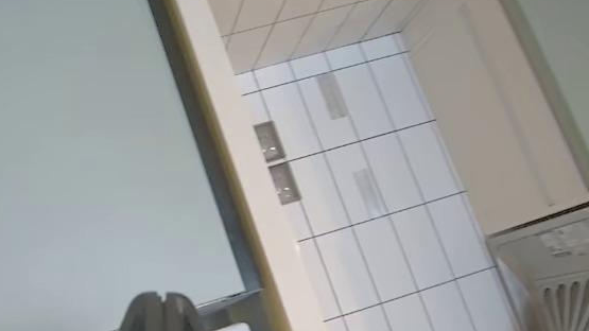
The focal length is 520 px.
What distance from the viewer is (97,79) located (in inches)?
25.76

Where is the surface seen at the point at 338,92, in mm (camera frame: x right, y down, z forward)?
(105, -181, 1442)

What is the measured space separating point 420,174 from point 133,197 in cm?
95.4

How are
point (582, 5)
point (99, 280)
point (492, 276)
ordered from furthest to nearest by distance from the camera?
point (492, 276)
point (582, 5)
point (99, 280)

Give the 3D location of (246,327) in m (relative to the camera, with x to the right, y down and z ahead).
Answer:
(-0.054, 0.196, 0.622)

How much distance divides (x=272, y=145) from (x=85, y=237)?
0.790m

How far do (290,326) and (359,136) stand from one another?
0.878 m

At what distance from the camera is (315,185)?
1339 millimetres

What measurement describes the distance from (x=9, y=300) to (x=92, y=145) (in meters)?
0.215

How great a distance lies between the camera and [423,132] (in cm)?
146.9

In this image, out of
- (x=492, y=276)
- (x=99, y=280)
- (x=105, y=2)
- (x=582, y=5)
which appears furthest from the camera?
(x=492, y=276)

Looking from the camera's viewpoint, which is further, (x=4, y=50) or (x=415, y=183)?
(x=415, y=183)

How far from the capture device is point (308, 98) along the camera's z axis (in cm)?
141.2

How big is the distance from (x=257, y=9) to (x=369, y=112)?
45.4cm

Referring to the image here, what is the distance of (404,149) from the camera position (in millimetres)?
1440

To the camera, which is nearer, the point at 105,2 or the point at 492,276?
the point at 105,2

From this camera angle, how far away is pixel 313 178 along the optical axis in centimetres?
134.3

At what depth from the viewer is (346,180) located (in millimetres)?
1366

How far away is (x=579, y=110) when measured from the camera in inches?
44.08

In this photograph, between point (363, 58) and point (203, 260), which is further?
point (363, 58)

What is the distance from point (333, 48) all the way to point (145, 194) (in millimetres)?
947

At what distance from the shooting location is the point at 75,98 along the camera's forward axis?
638mm

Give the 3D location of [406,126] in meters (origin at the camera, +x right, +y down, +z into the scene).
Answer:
(0.277, -0.092, 1.463)
